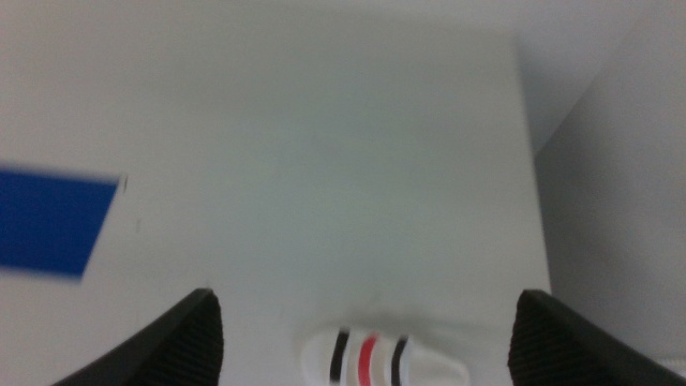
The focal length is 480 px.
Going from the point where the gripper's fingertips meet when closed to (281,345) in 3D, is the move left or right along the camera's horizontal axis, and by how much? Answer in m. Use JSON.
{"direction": "left", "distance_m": 0.055}

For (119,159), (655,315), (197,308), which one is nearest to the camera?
(197,308)

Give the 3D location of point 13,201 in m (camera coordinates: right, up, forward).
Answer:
(-0.278, -0.008, 0.411)

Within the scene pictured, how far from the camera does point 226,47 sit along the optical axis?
536 millimetres

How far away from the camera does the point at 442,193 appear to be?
0.473 meters

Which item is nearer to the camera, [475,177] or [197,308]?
[197,308]

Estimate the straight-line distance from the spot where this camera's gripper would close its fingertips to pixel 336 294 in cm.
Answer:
29.3

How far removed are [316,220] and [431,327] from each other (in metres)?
0.136

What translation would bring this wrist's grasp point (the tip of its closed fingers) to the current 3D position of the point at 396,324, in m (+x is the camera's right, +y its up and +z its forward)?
(0.036, -0.076, 0.276)

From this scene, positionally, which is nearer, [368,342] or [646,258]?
[368,342]

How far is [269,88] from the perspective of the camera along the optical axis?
1.686ft

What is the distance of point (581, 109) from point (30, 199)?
0.706 m

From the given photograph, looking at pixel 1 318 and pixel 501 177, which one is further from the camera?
pixel 501 177

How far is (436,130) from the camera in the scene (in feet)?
1.681

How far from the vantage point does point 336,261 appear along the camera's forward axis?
42.3cm

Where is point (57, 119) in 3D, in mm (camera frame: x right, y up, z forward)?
(-270, 68, 461)

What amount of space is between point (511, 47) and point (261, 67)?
0.303 m

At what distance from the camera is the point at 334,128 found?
498 mm

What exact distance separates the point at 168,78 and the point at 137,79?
0.030 metres

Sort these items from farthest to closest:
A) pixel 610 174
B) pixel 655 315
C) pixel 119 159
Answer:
pixel 610 174 → pixel 655 315 → pixel 119 159

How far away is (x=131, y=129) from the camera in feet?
1.535

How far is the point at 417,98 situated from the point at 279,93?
0.150 metres

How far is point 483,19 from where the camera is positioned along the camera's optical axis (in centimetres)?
61.0

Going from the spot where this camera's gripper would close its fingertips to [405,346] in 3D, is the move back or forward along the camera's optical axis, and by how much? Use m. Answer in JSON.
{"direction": "forward", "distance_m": 0.258}

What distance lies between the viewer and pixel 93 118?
468 mm

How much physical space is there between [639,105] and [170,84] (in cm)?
55.0

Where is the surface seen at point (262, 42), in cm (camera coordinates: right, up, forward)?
(-9.1, 16.8, 54.7)
